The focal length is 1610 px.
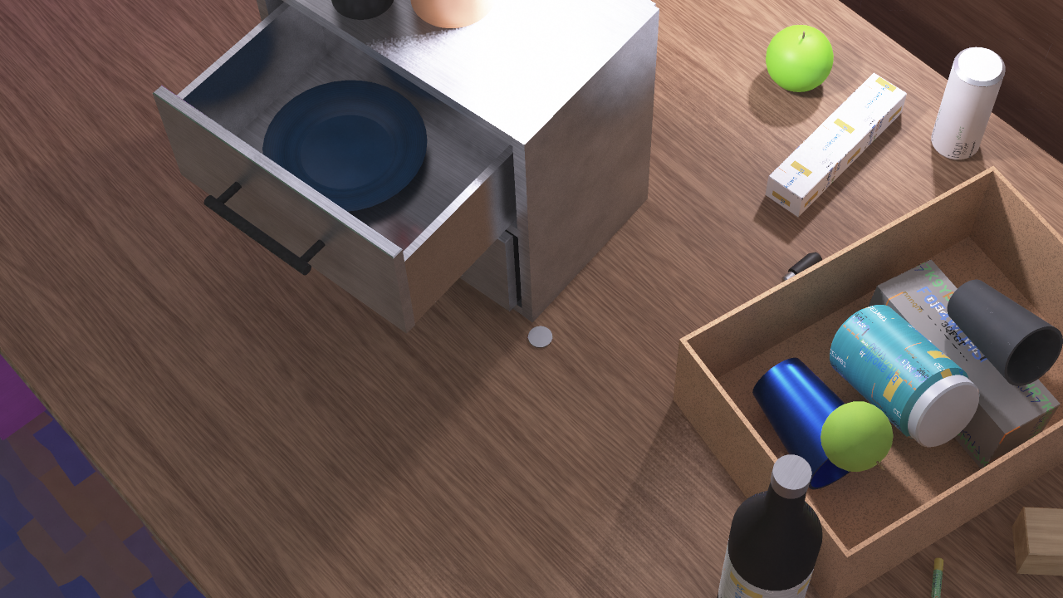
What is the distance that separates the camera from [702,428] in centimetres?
158.8

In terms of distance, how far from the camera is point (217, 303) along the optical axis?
170.1 centimetres

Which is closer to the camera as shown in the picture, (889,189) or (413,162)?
(413,162)

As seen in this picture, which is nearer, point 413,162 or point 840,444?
point 840,444

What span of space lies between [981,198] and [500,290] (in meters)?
0.50

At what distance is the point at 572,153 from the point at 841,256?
28.6 cm

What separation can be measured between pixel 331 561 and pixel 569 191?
42.3 cm

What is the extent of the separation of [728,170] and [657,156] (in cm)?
8.0

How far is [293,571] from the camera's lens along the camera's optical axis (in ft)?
5.05

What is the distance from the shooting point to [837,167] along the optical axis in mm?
1743

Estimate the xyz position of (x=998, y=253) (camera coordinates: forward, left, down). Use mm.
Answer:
(1682, -487, -47)

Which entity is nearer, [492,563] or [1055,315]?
[492,563]

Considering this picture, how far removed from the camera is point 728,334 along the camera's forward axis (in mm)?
1567

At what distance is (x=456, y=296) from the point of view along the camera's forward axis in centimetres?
169.8

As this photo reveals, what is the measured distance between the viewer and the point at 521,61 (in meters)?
1.47

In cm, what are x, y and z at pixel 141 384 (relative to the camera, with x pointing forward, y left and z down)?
(165.1, 39.9, 8.8)

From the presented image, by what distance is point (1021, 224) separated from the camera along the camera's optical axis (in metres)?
1.62

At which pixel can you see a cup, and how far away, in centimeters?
(1005, 332), 149.0 centimeters

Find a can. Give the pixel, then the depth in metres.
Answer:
(967,102), 1.688 metres
